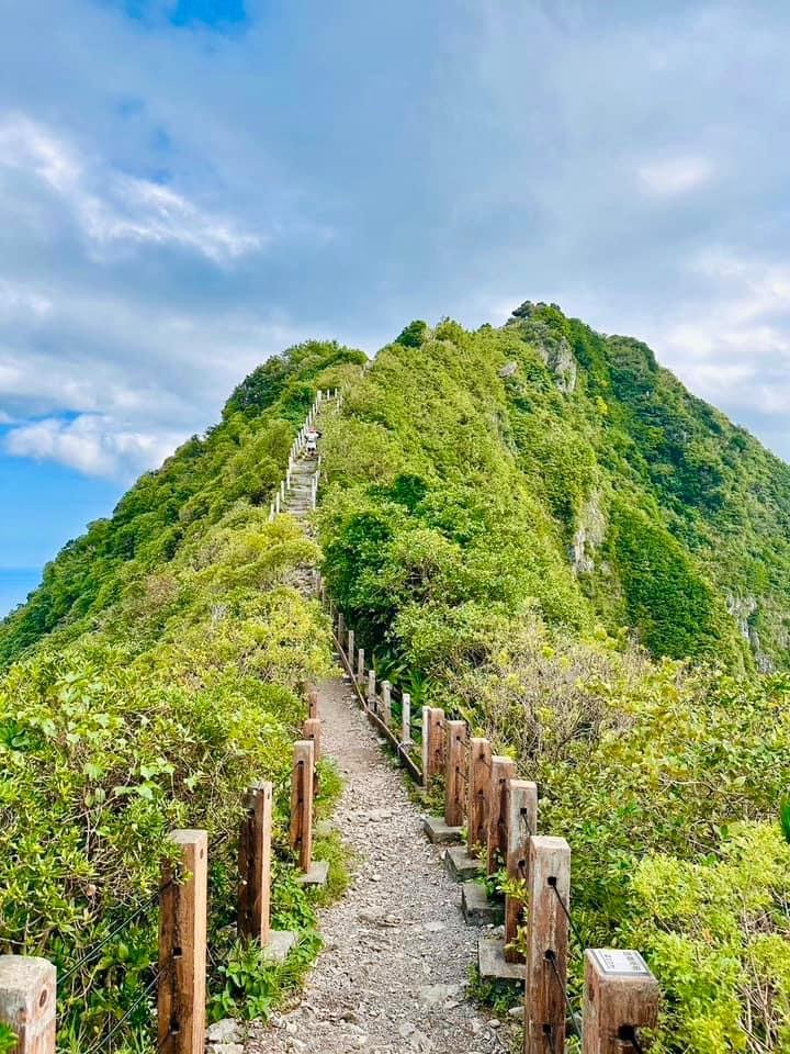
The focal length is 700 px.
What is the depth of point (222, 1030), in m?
3.975
